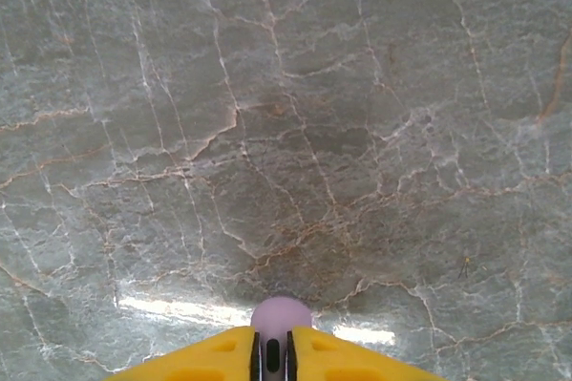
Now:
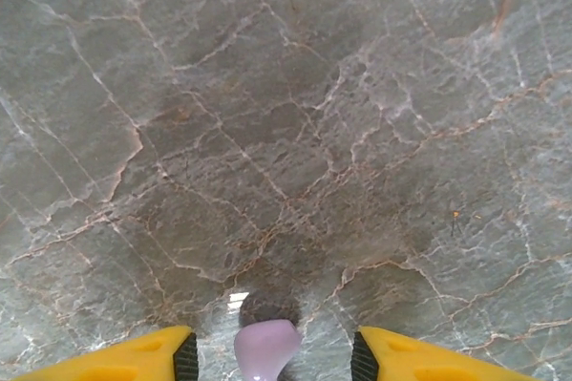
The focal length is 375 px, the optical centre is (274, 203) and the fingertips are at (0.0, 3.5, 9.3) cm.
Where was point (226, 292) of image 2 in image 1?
[256, 268]
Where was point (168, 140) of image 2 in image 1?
[258, 127]
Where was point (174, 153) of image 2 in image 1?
[258, 138]
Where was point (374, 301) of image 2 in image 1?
[377, 315]
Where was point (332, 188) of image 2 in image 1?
[374, 207]
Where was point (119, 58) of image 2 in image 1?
[245, 53]
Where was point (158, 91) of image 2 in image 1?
[265, 86]
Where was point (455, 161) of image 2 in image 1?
[479, 216]
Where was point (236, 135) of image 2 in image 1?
[313, 139]
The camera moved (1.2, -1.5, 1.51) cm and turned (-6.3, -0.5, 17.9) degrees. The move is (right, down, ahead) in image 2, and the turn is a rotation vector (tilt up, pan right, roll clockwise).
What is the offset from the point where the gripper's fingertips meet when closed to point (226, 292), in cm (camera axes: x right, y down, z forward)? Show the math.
In image 1: (256, 268)
Lens distortion: small
Corrected for the turn = (256, 268) rotated by (6.3, 0.5, -17.9) degrees = (274, 229)
Shift in y = 229 - 292 = -63 px
Pixels from centre = 229 - 203 = 26 px
Depth = (focal length * move down - pixels from centre * move ahead) / shift = (375 * (-1.5) - 26 * 1.51) / (-63) = (-562.5 - 39.26) / (-63) = -601.76 / (-63) = 9.6 cm
Right of the camera = (x - centre x) * depth / focal length = (226 - 274) * 9.6 / 375 = -1.2 cm
Down from the camera = (y - centre y) * depth / focal length = (292 - 203) * 9.6 / 375 = 2.3 cm
From the fingertips = (right, down, depth) - fingertips = (-1.2, 2.3, 9.6) - (0.0, 3.5, 9.3) = (-1.2, -1.2, 0.3) cm
Between the fingers? maybe
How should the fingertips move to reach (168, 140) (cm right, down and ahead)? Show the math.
In image 1: (258, 127)
Lens distortion: small
Corrected for the turn = (258, 127) rotated by (6.3, 0.5, -17.9) degrees = (231, 92)
Shift in x = 231 - 168 = 63 px
Pixels from centre = 231 - 274 = -43 px
Depth = (focal length * move right - pixels from centre * move ahead) / shift = (375 * 1.2 - (-43) * 1.51) / 63 = (450 - (-64.93)) / 63 = 514.93 / 63 = 8.2 cm
Right of the camera = (x - centre x) * depth / focal length = (168 - 274) * 8.2 / 375 = -2.3 cm
Down from the camera = (y - centre y) * depth / focal length = (140 - 203) * 8.2 / 375 = -1.4 cm
From the fingertips = (right, down, depth) - fingertips = (-2.3, -1.4, 8.2) - (0.0, 3.5, 9.3) = (-2.3, -4.9, -1.1) cm
Between the fingers? no
